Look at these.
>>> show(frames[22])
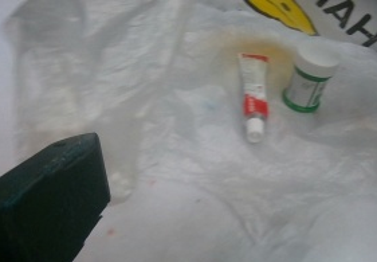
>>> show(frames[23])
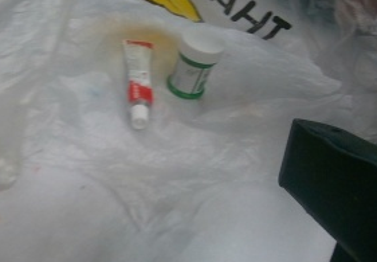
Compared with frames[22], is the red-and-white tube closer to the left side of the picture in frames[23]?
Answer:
yes
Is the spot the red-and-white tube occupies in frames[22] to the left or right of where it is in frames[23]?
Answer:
right
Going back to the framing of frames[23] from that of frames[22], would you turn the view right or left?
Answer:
right
